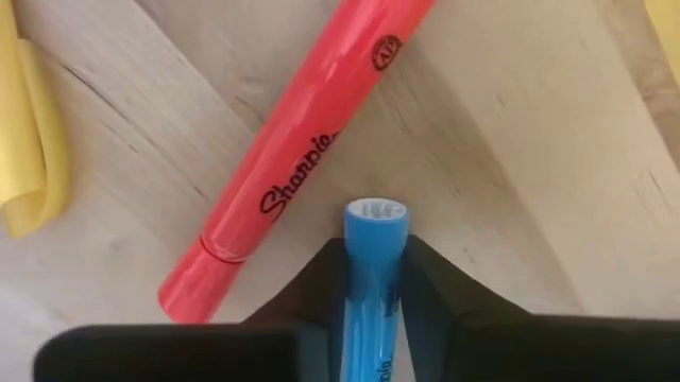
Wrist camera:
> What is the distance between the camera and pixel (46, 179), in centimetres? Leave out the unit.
9.4
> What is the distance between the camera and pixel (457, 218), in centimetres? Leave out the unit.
11.0
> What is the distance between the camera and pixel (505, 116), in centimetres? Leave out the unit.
9.9
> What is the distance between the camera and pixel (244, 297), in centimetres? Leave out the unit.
11.8
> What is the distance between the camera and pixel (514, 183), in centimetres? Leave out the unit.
10.7
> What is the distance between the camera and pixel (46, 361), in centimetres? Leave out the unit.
3.6
